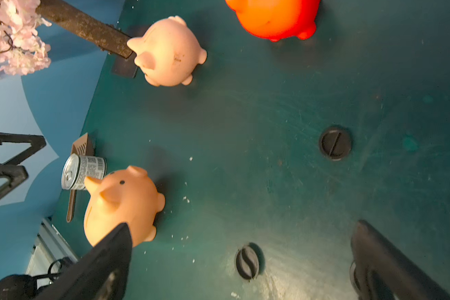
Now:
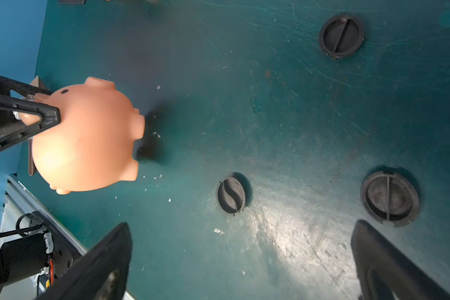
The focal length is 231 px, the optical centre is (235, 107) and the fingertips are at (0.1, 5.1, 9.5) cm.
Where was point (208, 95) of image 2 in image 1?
[232, 172]
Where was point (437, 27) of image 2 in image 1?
[401, 148]
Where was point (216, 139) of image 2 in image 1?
[237, 211]
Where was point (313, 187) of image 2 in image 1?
[314, 263]
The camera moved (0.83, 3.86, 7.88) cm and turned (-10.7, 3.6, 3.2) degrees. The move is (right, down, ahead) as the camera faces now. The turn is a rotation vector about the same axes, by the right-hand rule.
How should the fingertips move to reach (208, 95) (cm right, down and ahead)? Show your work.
Same point in image 1: (232, 172)
Lens distortion: small, but non-square pixels can throw off triangulation
Depth ≈ 27.3 cm
Right of the camera = (x − centre x) × depth ÷ focal length = (208 − 235) × 27.3 ÷ 231 = -3.2 cm
Down from the camera = (y − centre y) × depth ÷ focal length = (95 − 107) × 27.3 ÷ 231 = -1.4 cm
From the fingertips = (right, down, depth) − fingertips = (-3.2, -1.4, 27.3) − (0.1, 5.1, 9.5) = (-3.3, -6.5, 17.8) cm
Is that point where the fingertips would close? no
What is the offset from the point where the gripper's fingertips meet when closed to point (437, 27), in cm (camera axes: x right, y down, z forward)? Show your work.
Same point in image 1: (401, 148)
Lens distortion: small, but non-square pixels can throw off triangulation
Depth ≈ 16.6 cm
Right of the camera ≈ 14.5 cm
Down from the camera ≈ -5.3 cm
From the fingertips = (right, down, depth) − fingertips = (14.5, -5.3, 16.6) − (0.1, 5.1, 9.5) = (14.4, -10.4, 7.1) cm
Is that point where the fingertips would close? no
